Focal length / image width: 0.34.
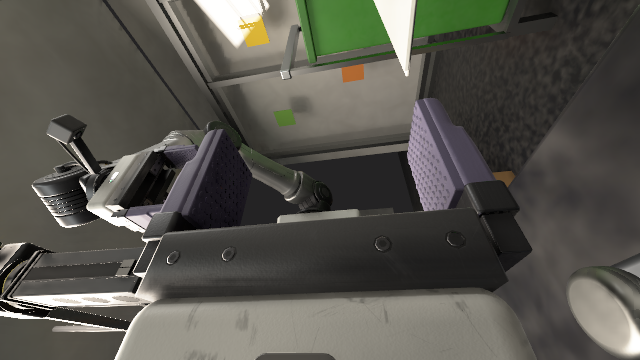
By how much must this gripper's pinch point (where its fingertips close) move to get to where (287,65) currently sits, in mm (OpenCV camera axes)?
(-192, -654, 1262)

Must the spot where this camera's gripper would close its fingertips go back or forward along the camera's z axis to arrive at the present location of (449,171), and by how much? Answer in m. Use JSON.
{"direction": "back", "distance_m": 0.049}

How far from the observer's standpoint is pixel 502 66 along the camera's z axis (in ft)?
5.220

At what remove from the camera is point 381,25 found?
1.231 m

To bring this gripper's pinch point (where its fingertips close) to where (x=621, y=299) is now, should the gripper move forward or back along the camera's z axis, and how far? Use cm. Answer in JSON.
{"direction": "back", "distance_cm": 6.4}

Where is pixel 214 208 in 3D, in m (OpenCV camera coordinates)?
(-0.048, 0.013, 0.107)

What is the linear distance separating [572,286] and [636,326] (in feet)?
0.059

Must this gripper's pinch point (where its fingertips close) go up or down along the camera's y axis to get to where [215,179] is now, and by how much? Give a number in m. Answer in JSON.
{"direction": "down", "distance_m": 0.020}

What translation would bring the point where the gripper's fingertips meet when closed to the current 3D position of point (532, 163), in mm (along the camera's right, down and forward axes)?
(124, 11, 8)

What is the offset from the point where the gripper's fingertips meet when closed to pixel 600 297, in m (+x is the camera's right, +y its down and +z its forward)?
(0.084, 0.056, -0.059)

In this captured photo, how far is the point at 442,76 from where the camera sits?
2.583m

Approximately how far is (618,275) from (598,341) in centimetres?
2.3

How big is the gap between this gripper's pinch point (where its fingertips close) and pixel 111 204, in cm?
30.7

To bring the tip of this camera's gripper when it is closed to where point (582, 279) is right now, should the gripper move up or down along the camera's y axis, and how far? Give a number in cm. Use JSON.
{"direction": "down", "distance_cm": 5.2}

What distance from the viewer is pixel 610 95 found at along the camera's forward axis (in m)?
0.094

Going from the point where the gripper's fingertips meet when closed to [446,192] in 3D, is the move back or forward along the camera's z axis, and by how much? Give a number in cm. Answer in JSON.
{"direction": "back", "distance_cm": 4.9}

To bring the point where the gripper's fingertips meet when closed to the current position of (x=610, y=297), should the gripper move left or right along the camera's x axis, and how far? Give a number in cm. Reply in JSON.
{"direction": "right", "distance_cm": 8.3}

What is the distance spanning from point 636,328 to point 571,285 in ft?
0.061

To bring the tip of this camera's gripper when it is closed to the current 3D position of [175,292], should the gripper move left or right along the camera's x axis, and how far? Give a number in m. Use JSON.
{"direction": "left", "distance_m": 0.039}

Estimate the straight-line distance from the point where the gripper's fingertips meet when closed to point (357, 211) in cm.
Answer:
63.5
